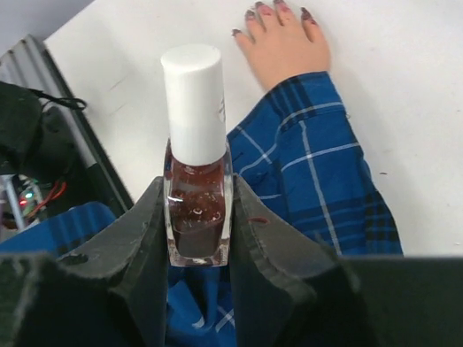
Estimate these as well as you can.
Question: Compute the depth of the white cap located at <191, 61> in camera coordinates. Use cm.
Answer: 9.2 centimetres

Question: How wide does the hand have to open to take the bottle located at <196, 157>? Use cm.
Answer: 1.9 centimetres

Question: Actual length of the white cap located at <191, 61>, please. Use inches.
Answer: 1.3 inches

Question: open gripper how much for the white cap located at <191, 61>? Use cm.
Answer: 1.5 centimetres

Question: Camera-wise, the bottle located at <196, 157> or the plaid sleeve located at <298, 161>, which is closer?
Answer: the bottle

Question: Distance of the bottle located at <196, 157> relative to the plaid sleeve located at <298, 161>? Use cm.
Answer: 23.5 centimetres

